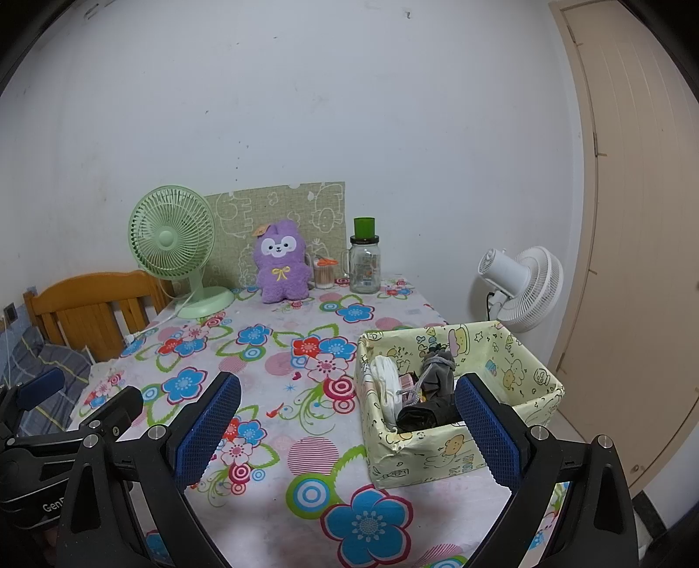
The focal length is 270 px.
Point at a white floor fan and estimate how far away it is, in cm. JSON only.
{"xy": [527, 282], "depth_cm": 67.9}
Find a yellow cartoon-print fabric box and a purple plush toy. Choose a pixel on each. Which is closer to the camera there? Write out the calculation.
Yellow cartoon-print fabric box: pixel (484, 348), depth ≈ 33.3 cm
Purple plush toy: pixel (280, 249), depth ≈ 65.1 cm
Depths: 33.3 < 65.1
Closer: yellow cartoon-print fabric box
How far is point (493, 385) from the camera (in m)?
0.311
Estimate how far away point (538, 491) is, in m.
0.042
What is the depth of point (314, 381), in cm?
38.7
